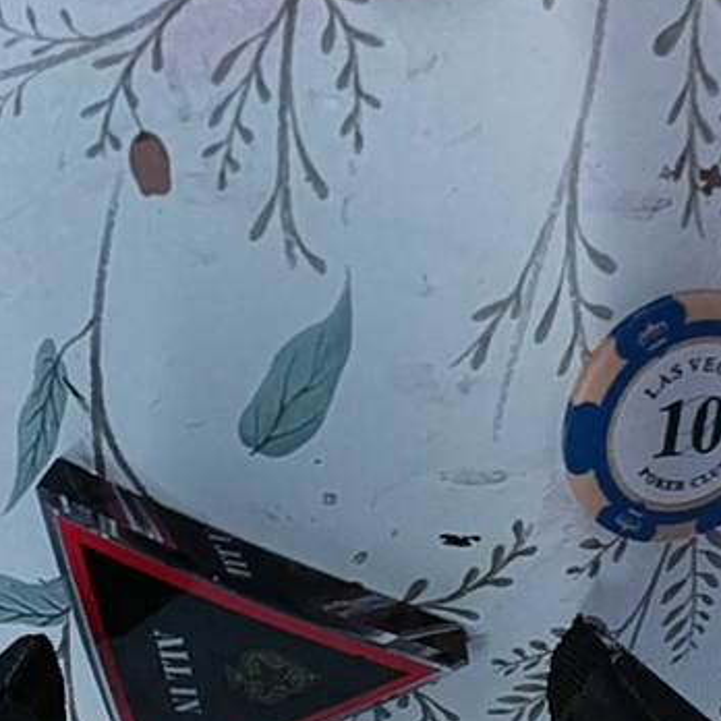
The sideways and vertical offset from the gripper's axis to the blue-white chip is 5 centimeters to the right and 4 centimeters up.
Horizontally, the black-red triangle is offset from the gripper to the left.
